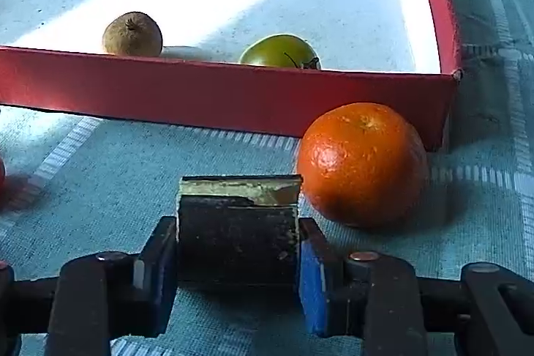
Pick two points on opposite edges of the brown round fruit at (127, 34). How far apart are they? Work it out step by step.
True span ~ 2.7 cm
Edges: (103, 34), (161, 34)
Span in the image = 161 - 103 = 58 px
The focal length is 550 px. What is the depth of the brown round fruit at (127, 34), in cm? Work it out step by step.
Distance = focal length * true span / span in the image = 550 * 2.7 / 58 = 25.6 cm
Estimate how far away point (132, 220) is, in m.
0.184
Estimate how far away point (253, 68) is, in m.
0.202
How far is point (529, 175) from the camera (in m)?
0.200
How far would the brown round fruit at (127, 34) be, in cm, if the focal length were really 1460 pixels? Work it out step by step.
Distance = focal length * true span / span in the image = 1460 * 2.7 / 58 = 68.0 cm
